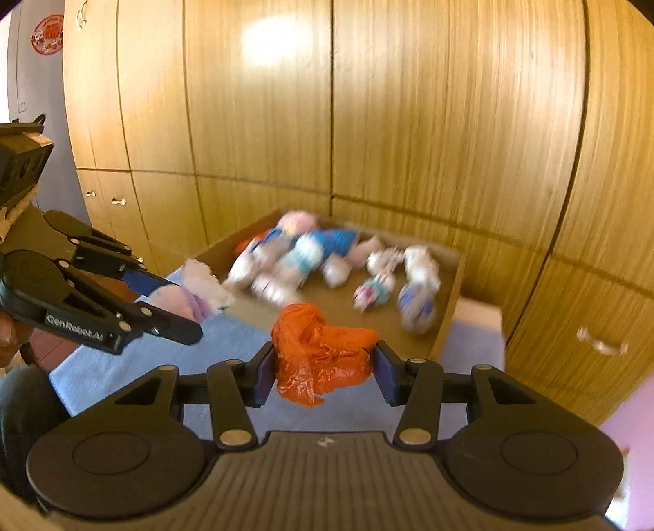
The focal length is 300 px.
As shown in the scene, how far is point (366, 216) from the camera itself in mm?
444

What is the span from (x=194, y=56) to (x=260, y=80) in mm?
183

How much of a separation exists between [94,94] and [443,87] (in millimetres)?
1041

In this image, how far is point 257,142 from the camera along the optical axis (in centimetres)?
47.3

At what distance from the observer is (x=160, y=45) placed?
17.67 inches

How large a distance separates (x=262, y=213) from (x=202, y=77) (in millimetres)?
297

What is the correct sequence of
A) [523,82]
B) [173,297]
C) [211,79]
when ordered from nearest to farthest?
1. [173,297]
2. [523,82]
3. [211,79]

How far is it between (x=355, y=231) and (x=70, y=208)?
5.775ft

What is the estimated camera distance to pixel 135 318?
149mm

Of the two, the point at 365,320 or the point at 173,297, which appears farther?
the point at 365,320

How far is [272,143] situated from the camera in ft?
1.510

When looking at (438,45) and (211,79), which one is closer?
(438,45)

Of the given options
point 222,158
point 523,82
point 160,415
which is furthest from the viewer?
point 222,158

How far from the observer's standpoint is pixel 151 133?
0.601 metres

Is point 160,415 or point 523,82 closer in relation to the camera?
point 160,415

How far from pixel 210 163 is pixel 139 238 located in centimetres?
53.1

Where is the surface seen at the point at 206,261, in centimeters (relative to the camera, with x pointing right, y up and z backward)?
(-15.3, 2.3, -38.8)

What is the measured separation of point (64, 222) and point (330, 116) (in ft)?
1.160

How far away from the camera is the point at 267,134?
1.491 feet

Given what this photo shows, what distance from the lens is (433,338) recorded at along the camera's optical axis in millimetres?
313

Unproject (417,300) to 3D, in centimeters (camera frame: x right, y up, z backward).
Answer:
(10.1, -2.3, -31.4)

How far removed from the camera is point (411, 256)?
0.400 meters

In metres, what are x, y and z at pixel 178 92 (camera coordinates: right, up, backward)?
(-0.298, 0.386, -0.498)
